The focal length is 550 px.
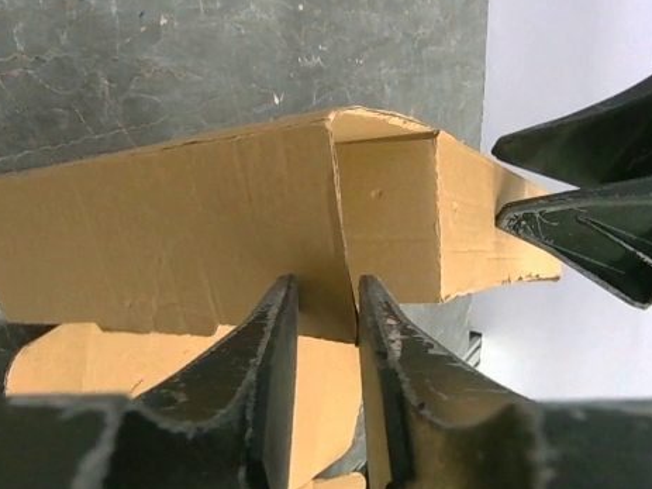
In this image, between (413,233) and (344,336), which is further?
(413,233)

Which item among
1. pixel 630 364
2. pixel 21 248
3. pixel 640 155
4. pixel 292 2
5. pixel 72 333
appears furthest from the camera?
pixel 630 364

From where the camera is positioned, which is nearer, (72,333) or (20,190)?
(20,190)

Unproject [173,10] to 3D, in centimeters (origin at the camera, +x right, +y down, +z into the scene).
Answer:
(-8.6, -13.2, 30.2)

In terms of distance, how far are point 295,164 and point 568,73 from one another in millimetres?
773

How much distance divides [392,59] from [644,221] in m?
0.353

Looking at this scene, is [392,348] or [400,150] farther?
[400,150]

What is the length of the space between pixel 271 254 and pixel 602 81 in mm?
771

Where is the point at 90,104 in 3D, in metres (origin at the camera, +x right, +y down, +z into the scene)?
(-0.117, -0.069, 0.268)

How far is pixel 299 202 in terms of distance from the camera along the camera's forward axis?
13.7 centimetres

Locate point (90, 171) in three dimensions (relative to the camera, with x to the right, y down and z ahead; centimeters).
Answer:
(-7.4, -2.3, 17.3)

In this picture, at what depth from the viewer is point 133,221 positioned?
0.169 metres

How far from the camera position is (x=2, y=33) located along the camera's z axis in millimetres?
228

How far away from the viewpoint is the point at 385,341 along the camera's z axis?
9.7 centimetres

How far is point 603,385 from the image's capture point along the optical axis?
843 millimetres

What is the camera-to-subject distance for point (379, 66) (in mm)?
519

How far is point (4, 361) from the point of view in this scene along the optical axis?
25.1 cm

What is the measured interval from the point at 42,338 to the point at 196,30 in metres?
0.190

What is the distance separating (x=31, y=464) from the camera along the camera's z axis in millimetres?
33

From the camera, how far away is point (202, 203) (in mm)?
153

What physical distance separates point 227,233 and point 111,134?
0.536 feet

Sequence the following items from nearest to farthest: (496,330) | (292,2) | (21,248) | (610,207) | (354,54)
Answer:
1. (21,248)
2. (610,207)
3. (292,2)
4. (354,54)
5. (496,330)

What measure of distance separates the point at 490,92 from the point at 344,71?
0.452m
